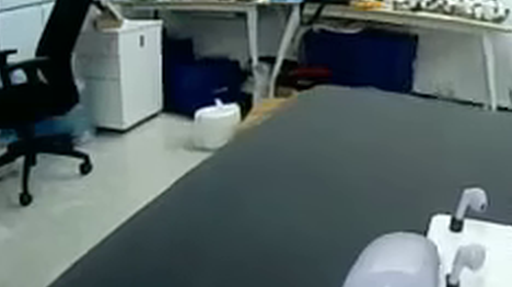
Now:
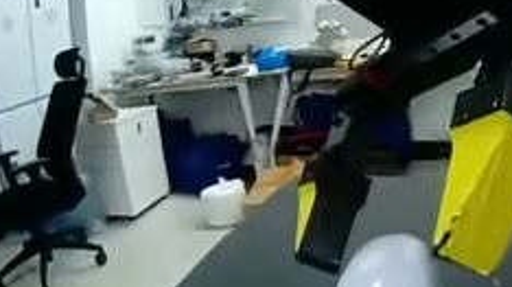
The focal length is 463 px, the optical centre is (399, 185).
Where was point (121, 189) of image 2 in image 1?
[115, 101]
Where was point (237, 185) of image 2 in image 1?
[233, 109]
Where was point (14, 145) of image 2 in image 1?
[12, 45]
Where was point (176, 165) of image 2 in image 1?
[173, 84]
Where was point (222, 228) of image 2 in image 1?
[209, 150]
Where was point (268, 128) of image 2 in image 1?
[270, 58]
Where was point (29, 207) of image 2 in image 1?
[19, 108]
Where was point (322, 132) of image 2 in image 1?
[322, 71]
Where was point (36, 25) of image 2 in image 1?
out of view
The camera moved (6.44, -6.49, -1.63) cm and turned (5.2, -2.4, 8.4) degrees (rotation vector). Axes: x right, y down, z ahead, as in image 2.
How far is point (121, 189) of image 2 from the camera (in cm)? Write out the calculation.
In image 1: (115, 101)
Lens distortion: too large to triangulate
Depth ~ 237.1 cm
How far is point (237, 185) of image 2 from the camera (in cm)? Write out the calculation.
In image 1: (233, 109)
Lens distortion: too large to triangulate
Depth ~ 245.0 cm
